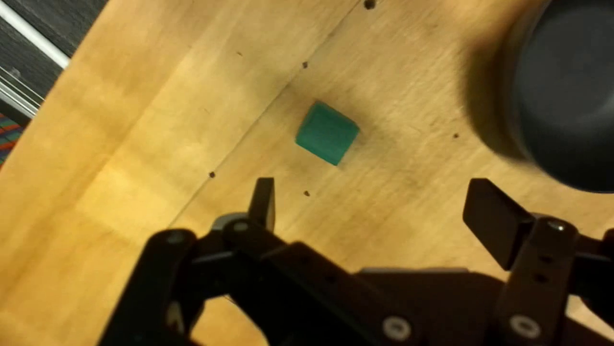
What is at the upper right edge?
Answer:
It is a dark, round bowl, partly cut off by the edge.
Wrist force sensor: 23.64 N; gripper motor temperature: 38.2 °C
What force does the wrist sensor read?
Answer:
23.64 N
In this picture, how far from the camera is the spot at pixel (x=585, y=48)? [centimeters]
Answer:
~29.9 centimetres
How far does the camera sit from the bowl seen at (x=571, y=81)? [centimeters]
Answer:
~30.6 centimetres
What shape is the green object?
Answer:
A cube-like block
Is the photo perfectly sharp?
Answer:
No, it looks slightly soft and blurry.
